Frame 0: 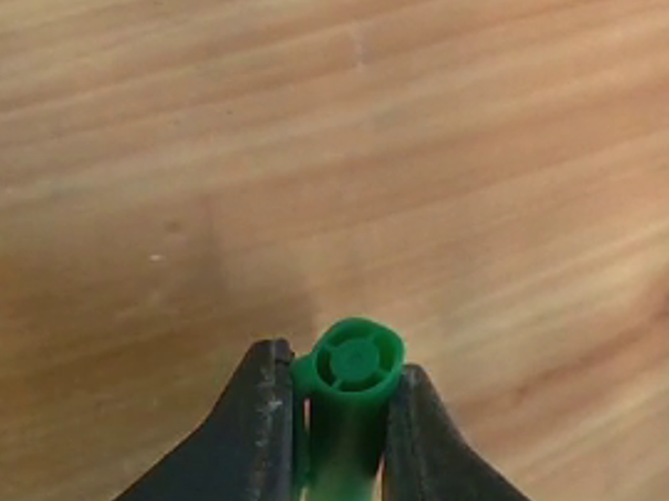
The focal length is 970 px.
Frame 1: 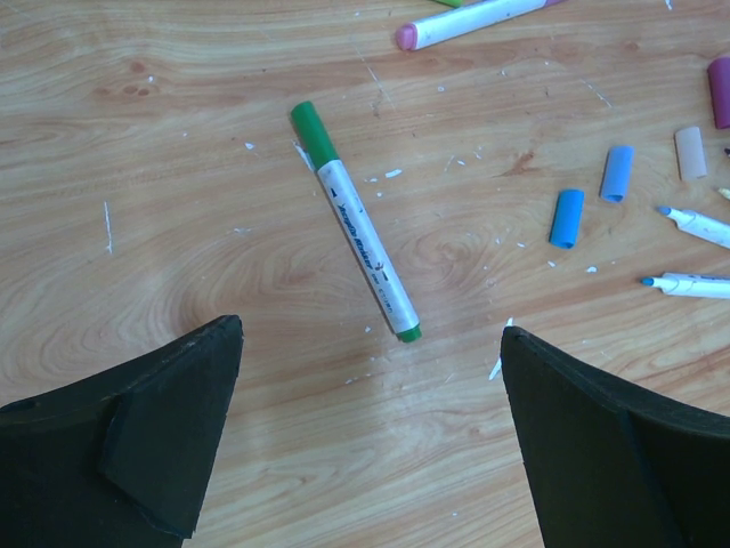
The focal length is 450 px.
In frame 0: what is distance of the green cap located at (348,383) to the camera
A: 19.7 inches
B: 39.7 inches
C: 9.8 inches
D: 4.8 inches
D: 4.8 inches
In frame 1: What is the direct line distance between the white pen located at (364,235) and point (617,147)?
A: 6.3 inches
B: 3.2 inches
A: 6.3 inches
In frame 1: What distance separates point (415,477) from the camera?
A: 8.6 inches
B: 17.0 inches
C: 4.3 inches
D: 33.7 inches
A: 8.6 inches
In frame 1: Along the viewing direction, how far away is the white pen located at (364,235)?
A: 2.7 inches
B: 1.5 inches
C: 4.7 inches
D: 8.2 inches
D: 8.2 inches
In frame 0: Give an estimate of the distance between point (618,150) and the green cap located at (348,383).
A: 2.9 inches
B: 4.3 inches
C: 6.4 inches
B: 4.3 inches
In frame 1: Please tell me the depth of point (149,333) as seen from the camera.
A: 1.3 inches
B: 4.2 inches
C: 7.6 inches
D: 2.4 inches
C: 7.6 inches
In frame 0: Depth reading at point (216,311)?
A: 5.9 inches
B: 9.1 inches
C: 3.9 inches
A: 5.9 inches
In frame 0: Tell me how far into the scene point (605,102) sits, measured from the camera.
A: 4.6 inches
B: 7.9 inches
B: 7.9 inches
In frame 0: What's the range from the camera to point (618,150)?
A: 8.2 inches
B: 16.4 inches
A: 8.2 inches
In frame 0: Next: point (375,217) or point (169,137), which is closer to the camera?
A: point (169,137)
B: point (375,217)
A: point (169,137)
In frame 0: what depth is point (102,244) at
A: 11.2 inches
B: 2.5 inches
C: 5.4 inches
C: 5.4 inches
